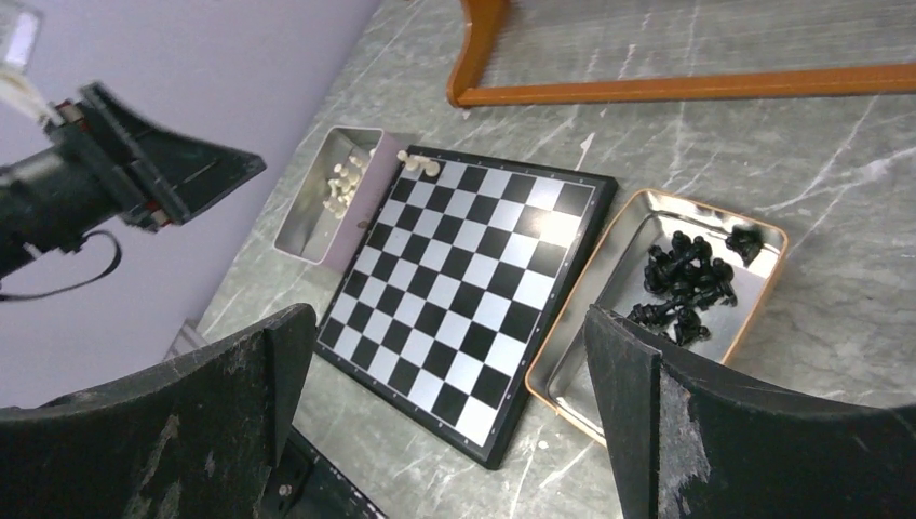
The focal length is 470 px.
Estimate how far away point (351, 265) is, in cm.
57.8
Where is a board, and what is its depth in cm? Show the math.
Location: (475, 249)
Opposite edges: (402, 411), (508, 161)
Apparent span = sqrt((508 - 402)**2 + (411 - 161)**2) = 272 px
True span ~ 28.0 cm
Distance from the camera = focal length * true span / apparent span = 470 * 28.0 / 272 = 48.4 cm
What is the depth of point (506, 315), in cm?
43.9
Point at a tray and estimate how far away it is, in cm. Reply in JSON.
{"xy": [659, 213], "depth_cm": 41.0}
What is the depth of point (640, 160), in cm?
44.6
